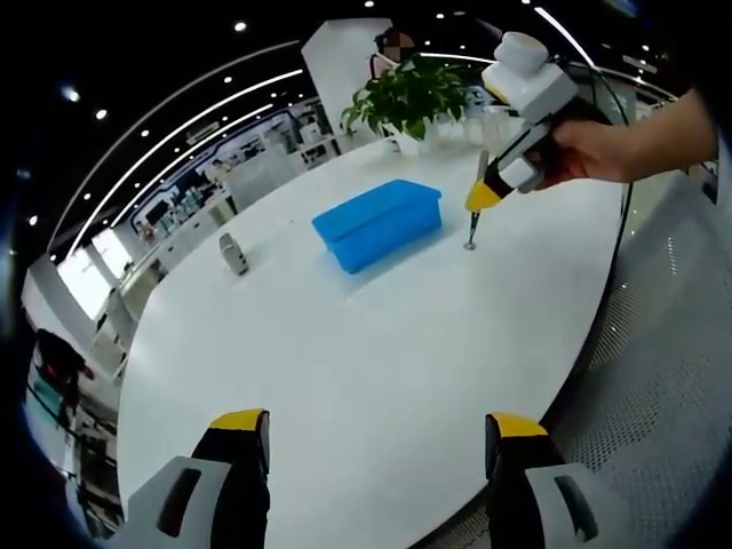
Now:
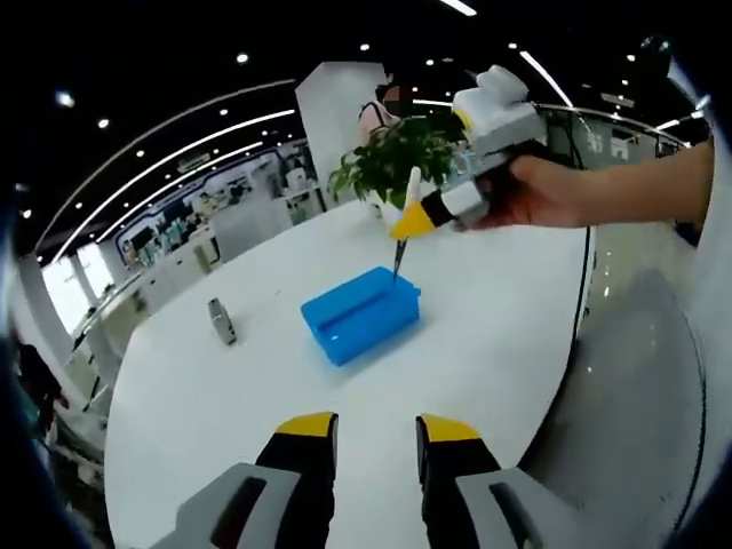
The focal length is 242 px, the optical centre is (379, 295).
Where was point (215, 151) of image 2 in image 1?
[224, 118]
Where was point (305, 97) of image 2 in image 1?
[312, 56]
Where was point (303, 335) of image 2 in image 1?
[317, 253]
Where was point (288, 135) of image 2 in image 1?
[299, 95]
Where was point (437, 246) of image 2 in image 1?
[459, 165]
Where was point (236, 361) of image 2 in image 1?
[249, 289]
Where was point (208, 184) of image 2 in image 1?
[220, 151]
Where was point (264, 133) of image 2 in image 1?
[273, 95]
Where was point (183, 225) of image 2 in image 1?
[198, 193]
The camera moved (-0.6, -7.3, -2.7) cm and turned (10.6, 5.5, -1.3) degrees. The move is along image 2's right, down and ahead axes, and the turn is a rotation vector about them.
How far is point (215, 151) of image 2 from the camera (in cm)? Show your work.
Same point in image 1: (224, 118)
Lens distortion: too large to triangulate
Estimated depth ≈ 340.0 cm
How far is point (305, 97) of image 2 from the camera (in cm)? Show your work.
Same point in image 1: (312, 56)
Lens distortion: too large to triangulate
Estimated depth ≈ 238.4 cm
